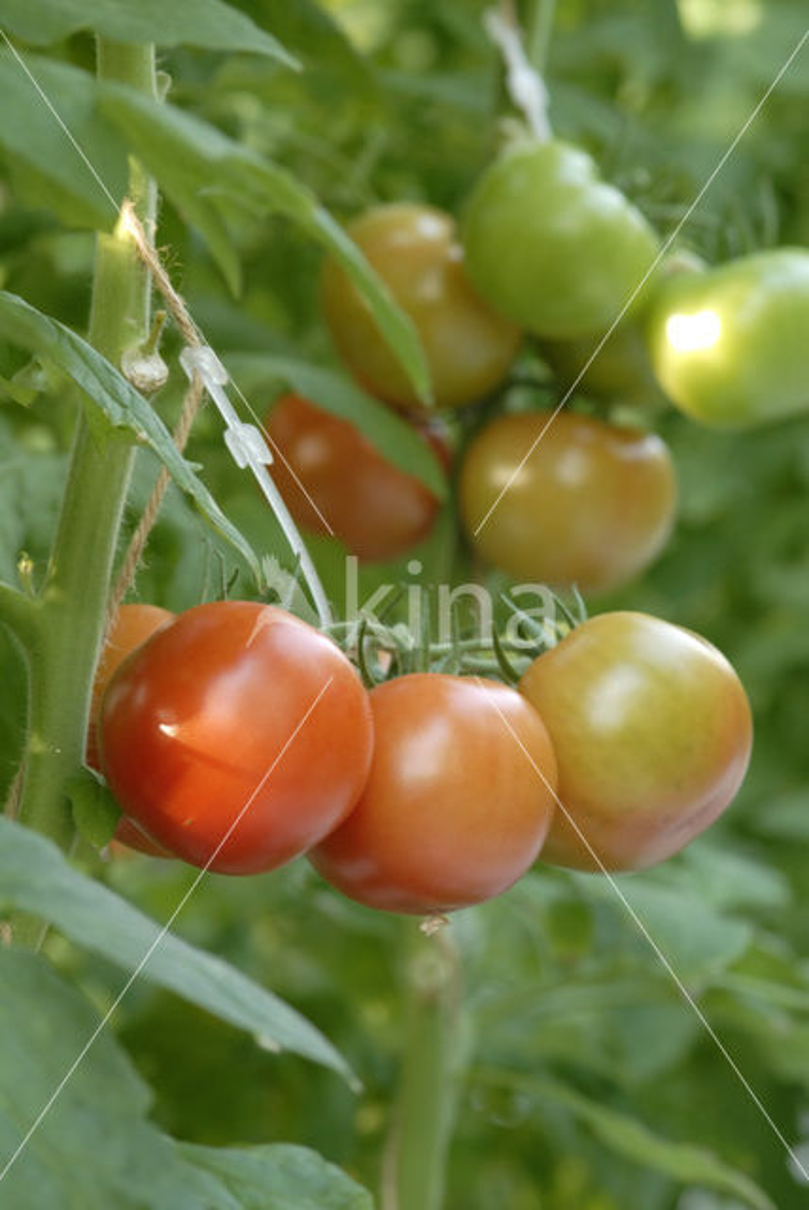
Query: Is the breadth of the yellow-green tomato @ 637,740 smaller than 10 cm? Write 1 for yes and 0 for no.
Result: 1
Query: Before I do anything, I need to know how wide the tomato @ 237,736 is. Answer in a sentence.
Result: The width of the tomato @ 237,736 is 6.9 cm.
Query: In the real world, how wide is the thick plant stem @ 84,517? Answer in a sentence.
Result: The width across the thick plant stem @ 84,517 works out to 1.4 cm.
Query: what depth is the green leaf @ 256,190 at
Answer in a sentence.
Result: From where the picture was taken, the green leaf @ 256,190 is about 63.3 cm away.
